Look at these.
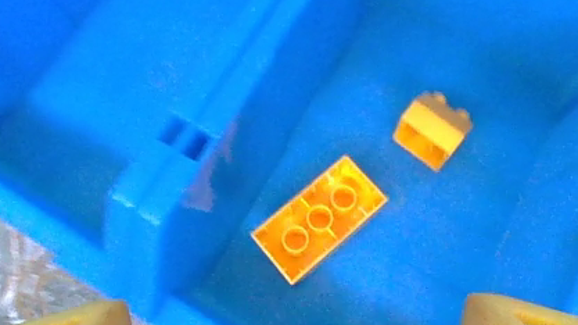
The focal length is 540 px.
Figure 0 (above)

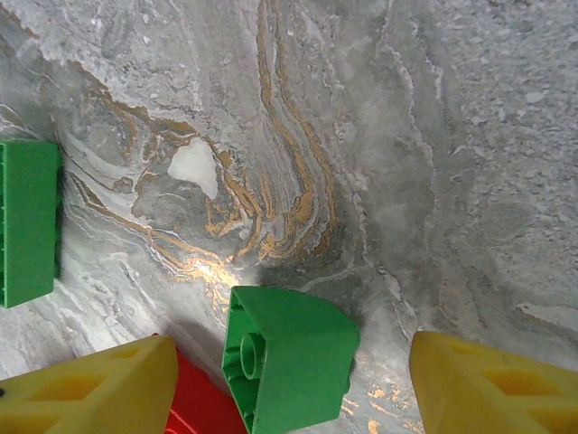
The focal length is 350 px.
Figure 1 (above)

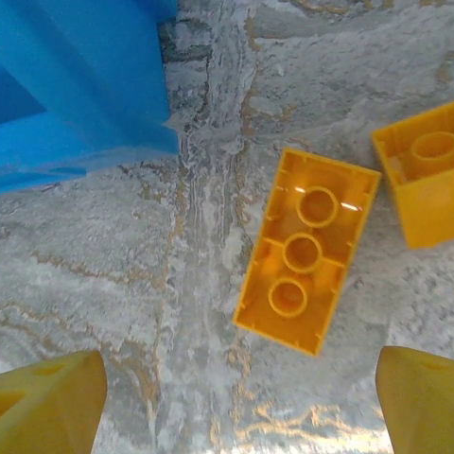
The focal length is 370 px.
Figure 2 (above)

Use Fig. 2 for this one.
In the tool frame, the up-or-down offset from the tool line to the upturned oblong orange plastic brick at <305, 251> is 0.9 cm up.
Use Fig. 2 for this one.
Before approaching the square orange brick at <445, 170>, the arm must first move 6.1 cm right and 4.0 cm up.
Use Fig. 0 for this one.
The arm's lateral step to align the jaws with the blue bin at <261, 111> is 1.3 cm left.
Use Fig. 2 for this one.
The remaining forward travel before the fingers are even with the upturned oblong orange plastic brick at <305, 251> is 4.4 cm.
